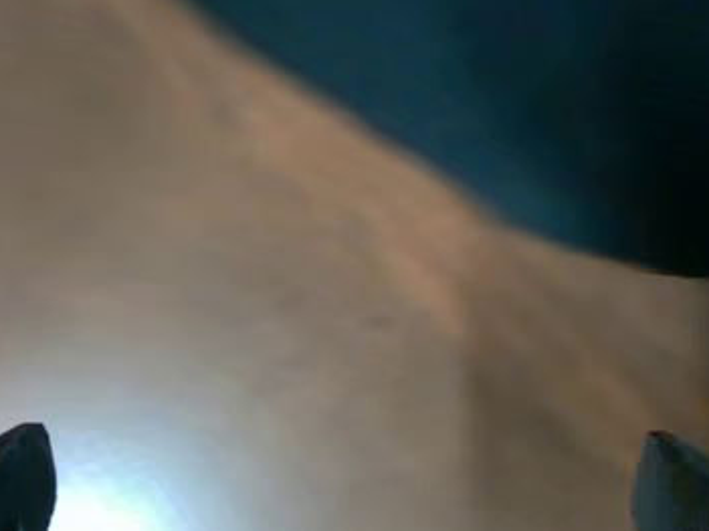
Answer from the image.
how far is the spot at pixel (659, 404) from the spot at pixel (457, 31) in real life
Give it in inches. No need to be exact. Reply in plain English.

The estimated distance from the spot at pixel (659, 404) to the spot at pixel (457, 31) is 8 inches.

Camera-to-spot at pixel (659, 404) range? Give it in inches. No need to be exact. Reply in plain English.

As far as I can tell, the spot at pixel (659, 404) is 10 inches from the camera.

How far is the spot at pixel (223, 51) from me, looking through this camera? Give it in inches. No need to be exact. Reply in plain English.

From the lens, the spot at pixel (223, 51) is about 13 inches away.

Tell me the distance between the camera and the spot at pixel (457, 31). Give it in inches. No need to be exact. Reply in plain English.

The distance from the camera to the spot at pixel (457, 31) is 13 inches.

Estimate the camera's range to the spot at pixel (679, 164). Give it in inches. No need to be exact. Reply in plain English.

The distance from the camera to the spot at pixel (679, 164) is 12 inches.

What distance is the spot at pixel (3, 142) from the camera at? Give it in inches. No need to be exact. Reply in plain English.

The spot at pixel (3, 142) has a depth from the camera of 12 inches.

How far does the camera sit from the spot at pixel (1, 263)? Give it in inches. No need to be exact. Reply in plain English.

Relative to the camera, the spot at pixel (1, 263) sits at a depth of 11 inches.

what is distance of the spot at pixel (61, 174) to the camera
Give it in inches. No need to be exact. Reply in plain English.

The spot at pixel (61, 174) lies at roughly 12 inches from the camera.

